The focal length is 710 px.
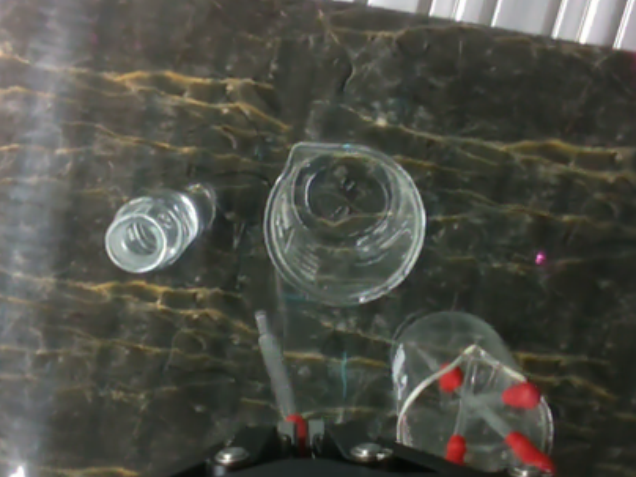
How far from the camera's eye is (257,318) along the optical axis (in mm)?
495

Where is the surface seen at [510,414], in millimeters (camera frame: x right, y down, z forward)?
(109, 100, 403)

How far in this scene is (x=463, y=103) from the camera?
17.88 inches

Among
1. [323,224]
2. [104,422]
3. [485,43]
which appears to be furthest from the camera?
[104,422]

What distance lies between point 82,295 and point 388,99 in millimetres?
249

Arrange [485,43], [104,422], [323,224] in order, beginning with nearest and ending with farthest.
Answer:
[485,43], [323,224], [104,422]

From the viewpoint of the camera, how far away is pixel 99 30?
0.454 meters

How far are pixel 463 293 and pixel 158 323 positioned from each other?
0.699 feet

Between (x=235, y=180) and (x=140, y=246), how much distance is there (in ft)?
0.284

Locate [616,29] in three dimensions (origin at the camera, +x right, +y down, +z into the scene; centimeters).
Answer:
(18.4, -12.9, 44.2)

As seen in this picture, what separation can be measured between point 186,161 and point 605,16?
27.9cm

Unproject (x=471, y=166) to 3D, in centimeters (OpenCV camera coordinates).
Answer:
(10.0, -4.7, 46.3)

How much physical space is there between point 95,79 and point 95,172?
0.061 m

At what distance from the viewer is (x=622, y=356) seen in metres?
0.489

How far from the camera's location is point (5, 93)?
0.465 meters

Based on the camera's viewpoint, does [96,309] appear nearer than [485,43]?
No

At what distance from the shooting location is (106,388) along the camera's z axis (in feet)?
1.681

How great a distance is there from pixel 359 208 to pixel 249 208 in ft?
0.243

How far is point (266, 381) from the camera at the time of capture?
1.659 feet

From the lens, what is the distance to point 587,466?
51.0 centimetres

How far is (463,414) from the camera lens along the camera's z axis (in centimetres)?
42.5

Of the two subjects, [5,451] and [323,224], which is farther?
[5,451]

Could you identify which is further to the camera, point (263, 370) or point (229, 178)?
point (263, 370)
